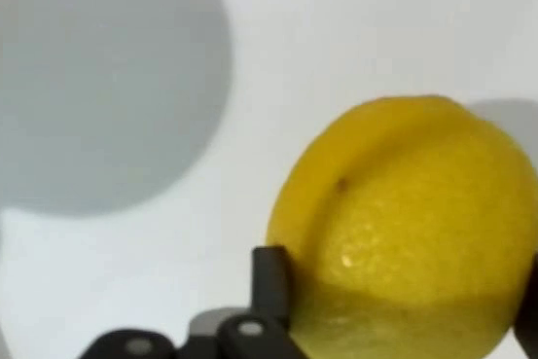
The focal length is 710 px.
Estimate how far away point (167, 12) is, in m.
0.21
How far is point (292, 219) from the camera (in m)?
0.16
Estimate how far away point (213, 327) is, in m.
0.13
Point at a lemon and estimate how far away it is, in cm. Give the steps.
Pixel: (411, 206)
Edge pixels: (277, 196), (525, 285)
Size in pixels = √((525 − 277)² + (285 − 196)²) = 263 px
Real size ≈ 5.9 cm
Distance from the camera = focal length × real size ÷ size in pixels = 710 × 5.9 ÷ 263 = 15.9 cm
